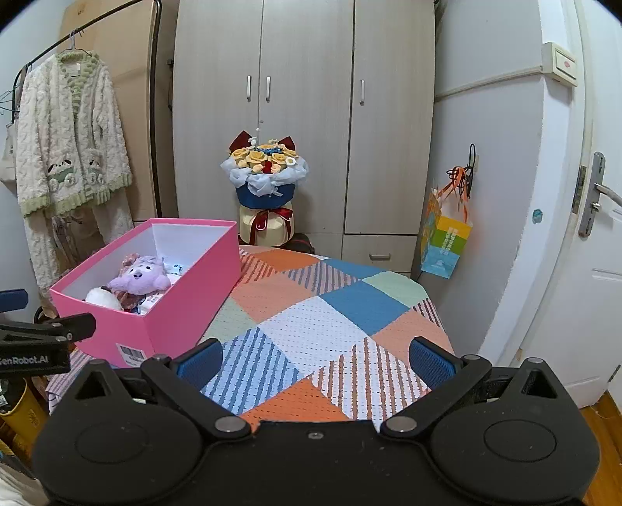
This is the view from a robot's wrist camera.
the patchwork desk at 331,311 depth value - 469 millimetres
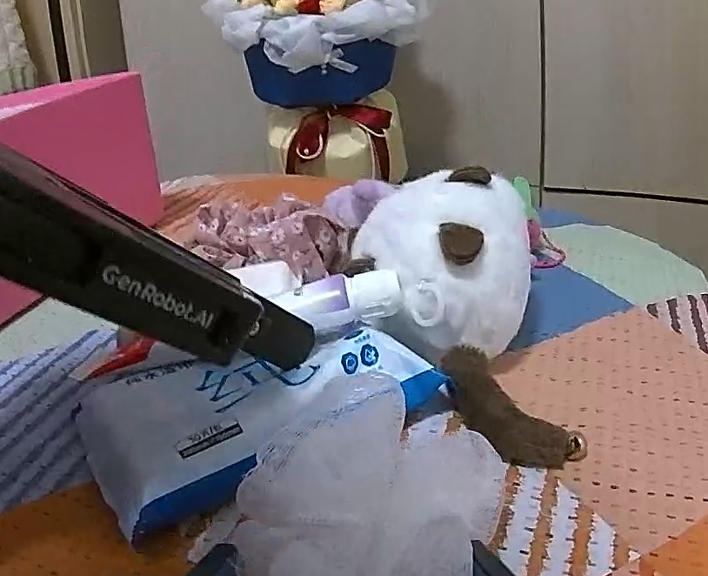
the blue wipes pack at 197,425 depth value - 201 millimetres
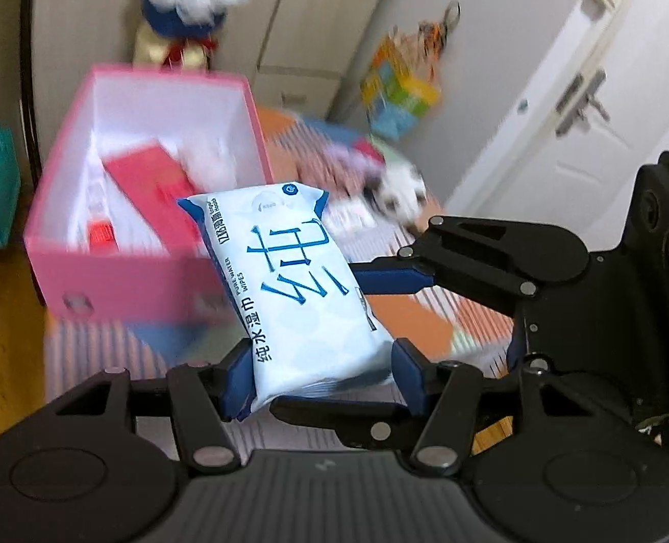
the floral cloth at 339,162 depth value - 543 millimetres
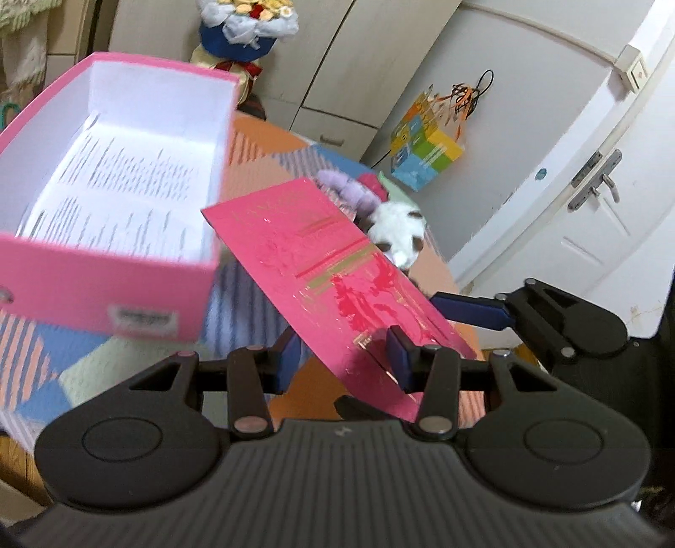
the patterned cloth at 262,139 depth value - 469 millimetres
